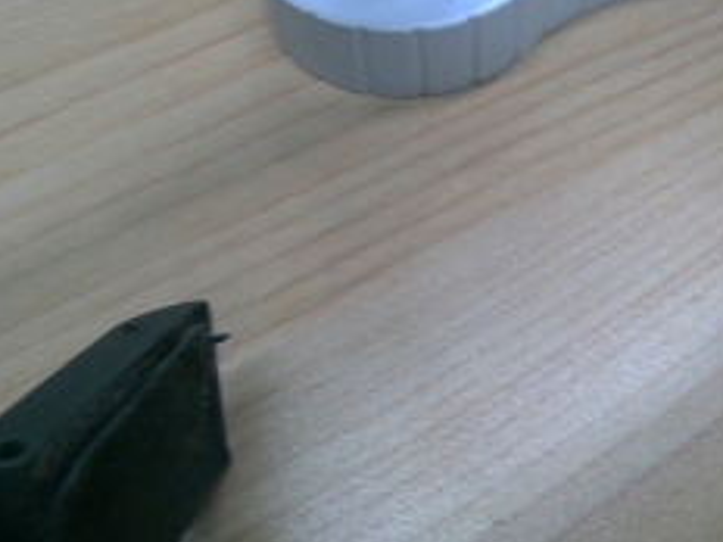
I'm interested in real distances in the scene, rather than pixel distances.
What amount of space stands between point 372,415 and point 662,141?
0.072 m

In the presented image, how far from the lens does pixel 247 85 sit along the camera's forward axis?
0.444ft

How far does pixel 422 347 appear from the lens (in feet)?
0.343

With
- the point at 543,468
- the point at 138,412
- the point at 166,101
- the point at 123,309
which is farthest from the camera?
the point at 166,101

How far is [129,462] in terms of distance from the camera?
0.068m

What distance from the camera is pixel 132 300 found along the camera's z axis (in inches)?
4.52

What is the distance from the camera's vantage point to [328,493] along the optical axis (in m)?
0.096

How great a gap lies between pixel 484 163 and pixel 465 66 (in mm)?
19

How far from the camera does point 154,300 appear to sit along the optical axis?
114mm

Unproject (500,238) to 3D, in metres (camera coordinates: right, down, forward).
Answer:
(0.024, -0.005, 0.112)

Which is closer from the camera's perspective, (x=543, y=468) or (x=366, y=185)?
(x=543, y=468)

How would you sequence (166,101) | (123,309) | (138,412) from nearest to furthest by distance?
(138,412), (123,309), (166,101)

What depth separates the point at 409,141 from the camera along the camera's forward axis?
0.124m

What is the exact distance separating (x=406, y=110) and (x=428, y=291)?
0.127ft

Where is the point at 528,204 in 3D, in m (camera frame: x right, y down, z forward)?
(0.029, -0.012, 0.115)

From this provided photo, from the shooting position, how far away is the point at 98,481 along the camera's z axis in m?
0.063

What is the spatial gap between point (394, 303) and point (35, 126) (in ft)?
0.256

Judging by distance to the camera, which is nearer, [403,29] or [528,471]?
[528,471]

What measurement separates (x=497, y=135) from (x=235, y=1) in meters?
0.065

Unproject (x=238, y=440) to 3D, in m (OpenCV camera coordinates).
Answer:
(-0.018, 0.025, 0.101)

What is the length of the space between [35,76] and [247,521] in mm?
99

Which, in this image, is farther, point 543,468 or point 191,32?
point 191,32

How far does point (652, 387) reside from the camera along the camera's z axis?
0.097 metres
